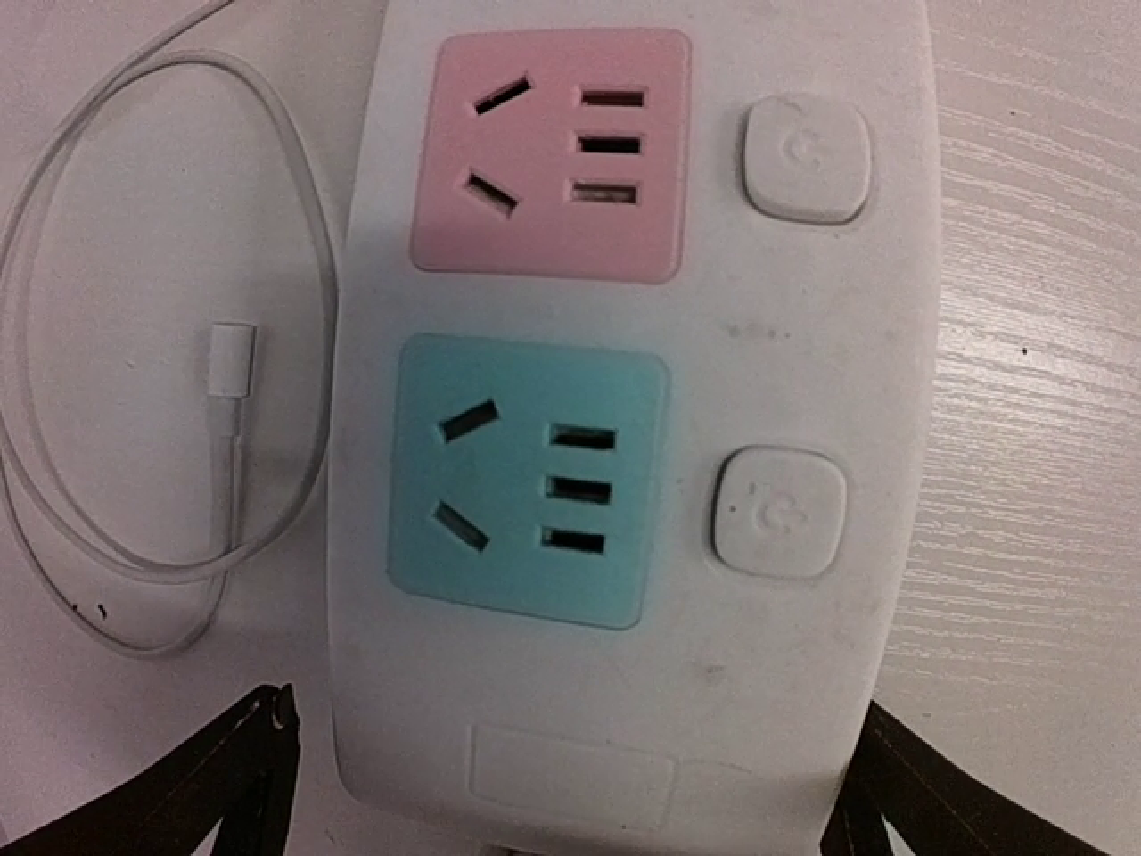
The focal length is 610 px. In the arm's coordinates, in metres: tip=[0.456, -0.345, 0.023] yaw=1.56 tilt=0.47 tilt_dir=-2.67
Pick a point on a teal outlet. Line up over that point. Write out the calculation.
Teal outlet: at (526, 484)
Where the gripper would land: (551, 730)
Error right in the image ≈ 0.003 m
Error up in the image ≈ 0.046 m
Image right, in the arm's axes = (cos(yaw), sin(yaw)) = (cos(1.56), sin(1.56)) = (0.011, 1.000)
Image up, in the arm's axes = (-sin(yaw), cos(yaw)) = (-1.000, 0.011)
Move = error right × image right + error up × image up = 0.003 × (0.011, 1.000) + 0.046 × (-1.000, 0.011) = (-0.046, 0.004) m
Target = tip + move = (0.456, -0.345) + (-0.046, 0.004) = (0.410, -0.341) m
Length of the move = √((-0.046)² + 0.004²) = 0.046 m
Lined up before moving (within 0.02 m)? 0.046 ≥ 0.02, so no
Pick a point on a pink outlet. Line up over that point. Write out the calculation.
Pink outlet: at (549, 156)
Where the gripper would land: (551, 730)
Error right in the image ≈ 0.005 m
Error up in the image ≈ 0.083 m
Image right, in the arm's axes = (cos(yaw), sin(yaw)) = (cos(1.56), sin(1.56)) = (0.011, 1.000)
Image up, in the arm's axes = (-sin(yaw), cos(yaw)) = (-1.000, 0.011)
Move = error right × image right + error up × image up = 0.005 × (0.011, 1.000) + 0.083 × (-1.000, 0.011) = (-0.083, 0.006) m
Target = tip + move = (0.456, -0.345) + (-0.083, 0.006) = (0.373, -0.339) m
Length of the move = √((-0.083)² + 0.006²) = 0.083 m
Lined up before moving (within 0.02 m)? 0.083 ≥ 0.02, so no
